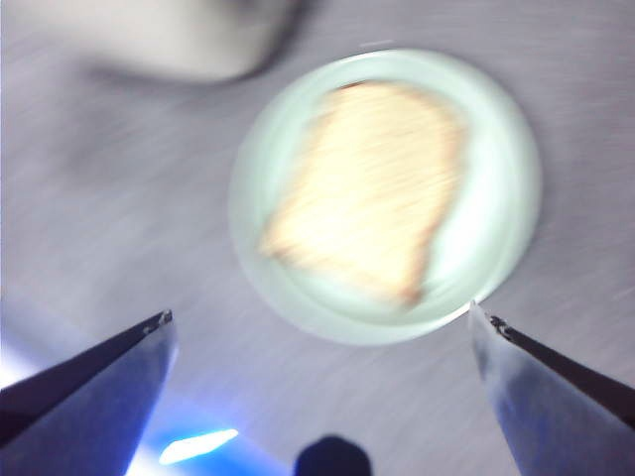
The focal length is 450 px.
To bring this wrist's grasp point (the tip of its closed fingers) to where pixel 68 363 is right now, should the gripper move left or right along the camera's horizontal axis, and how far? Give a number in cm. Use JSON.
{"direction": "left", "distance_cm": 4.2}

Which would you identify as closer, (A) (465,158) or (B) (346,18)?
(A) (465,158)

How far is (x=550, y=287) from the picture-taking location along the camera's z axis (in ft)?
0.902

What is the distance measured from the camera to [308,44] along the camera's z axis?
1.185 ft

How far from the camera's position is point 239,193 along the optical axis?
367 mm

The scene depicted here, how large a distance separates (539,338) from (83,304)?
38.1 cm

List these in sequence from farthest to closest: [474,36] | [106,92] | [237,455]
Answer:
1. [106,92]
2. [474,36]
3. [237,455]

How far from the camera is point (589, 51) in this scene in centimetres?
28.4

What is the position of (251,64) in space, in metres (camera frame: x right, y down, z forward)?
(-0.058, -0.134, 0.351)

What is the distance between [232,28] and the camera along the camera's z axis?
1.033ft

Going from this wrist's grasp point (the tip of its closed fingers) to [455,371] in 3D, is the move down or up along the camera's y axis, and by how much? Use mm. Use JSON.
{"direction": "down", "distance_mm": 61}

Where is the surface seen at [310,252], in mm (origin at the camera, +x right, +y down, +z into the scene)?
(-11, 11, 312)

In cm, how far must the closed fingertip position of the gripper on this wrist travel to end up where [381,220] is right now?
17.3

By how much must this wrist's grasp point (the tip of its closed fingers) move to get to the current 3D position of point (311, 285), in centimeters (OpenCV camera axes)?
(-1.1, 1.0, 19.7)

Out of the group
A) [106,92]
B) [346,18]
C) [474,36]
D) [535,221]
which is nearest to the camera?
[535,221]

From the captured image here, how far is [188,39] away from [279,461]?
0.965 feet

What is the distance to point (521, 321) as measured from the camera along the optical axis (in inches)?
10.98

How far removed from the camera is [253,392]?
84mm

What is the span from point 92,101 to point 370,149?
30.4 cm

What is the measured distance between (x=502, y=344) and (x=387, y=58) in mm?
280

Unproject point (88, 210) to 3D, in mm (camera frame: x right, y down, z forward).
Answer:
(-226, -25, 429)

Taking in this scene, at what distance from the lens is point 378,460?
8.3 centimetres

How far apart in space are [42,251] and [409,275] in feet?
1.217

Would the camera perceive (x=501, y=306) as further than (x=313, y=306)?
No

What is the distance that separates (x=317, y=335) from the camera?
32.7 centimetres

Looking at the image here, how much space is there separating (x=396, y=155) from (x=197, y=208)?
17.8 centimetres
